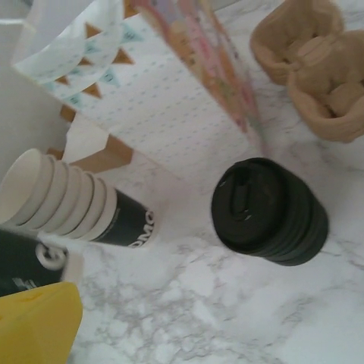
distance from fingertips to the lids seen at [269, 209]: 6.0 inches
